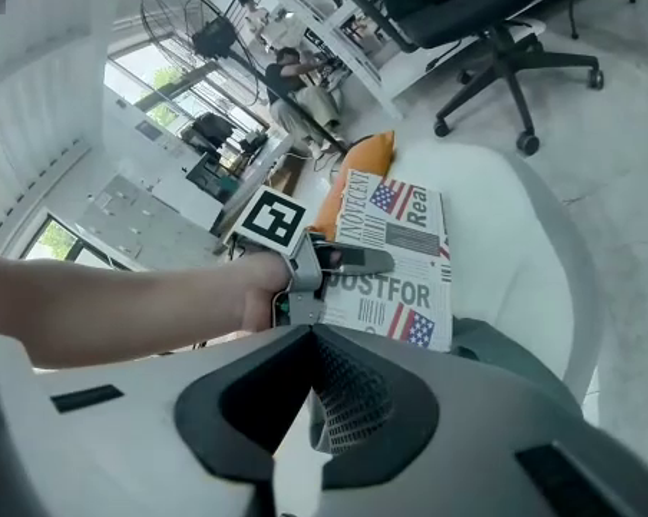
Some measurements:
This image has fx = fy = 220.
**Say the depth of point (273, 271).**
8.1 inches or so.

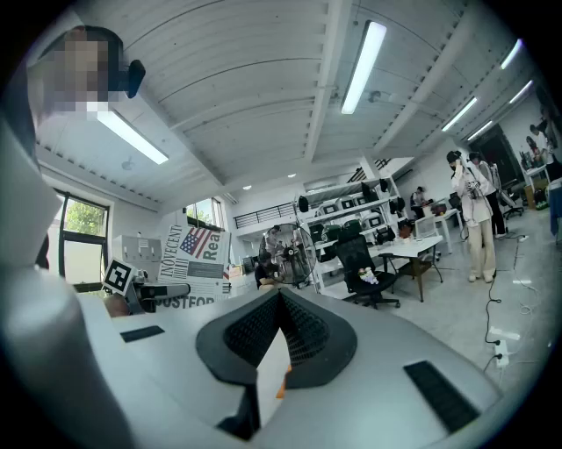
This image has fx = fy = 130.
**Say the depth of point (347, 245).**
69.1 inches or so.

